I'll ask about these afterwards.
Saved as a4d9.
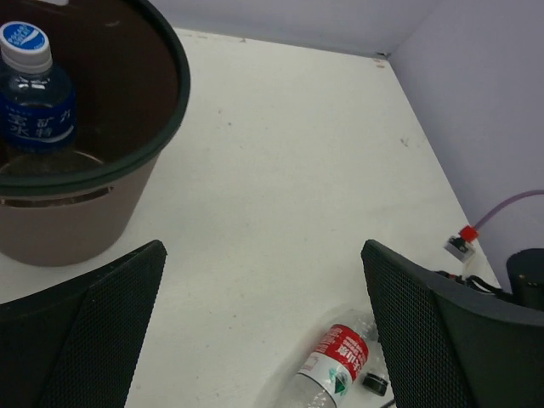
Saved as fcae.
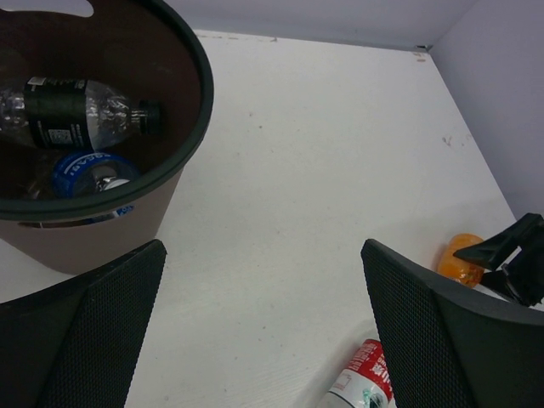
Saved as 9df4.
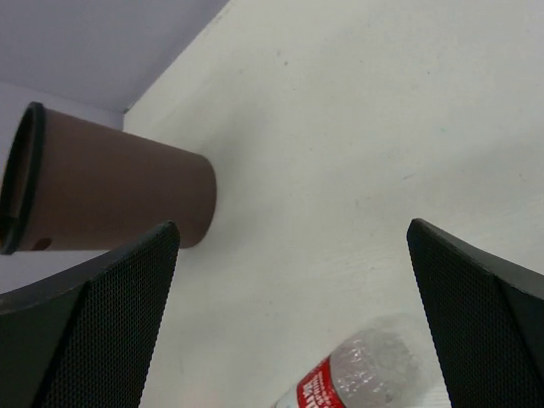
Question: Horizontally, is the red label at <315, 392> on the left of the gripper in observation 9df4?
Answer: no

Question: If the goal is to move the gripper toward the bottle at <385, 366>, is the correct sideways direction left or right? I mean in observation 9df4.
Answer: right

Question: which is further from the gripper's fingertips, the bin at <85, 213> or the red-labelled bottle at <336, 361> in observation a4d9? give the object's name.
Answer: the red-labelled bottle

